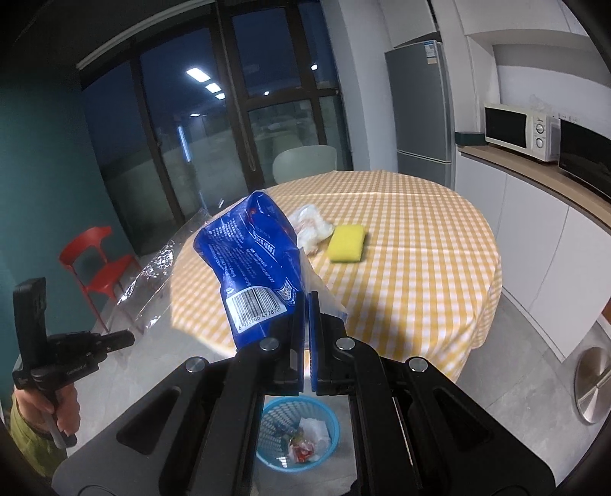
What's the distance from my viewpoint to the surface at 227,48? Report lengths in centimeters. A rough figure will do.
Around 145 cm.
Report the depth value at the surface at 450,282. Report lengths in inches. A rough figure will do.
That's 12 in.
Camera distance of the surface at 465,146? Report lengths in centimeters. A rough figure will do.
Somewhere near 102 cm.
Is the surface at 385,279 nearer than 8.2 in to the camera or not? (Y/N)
N
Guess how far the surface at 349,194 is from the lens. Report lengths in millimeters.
Looks like 657 mm.
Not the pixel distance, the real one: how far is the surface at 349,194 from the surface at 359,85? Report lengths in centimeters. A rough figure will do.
Best guess: 133 cm.
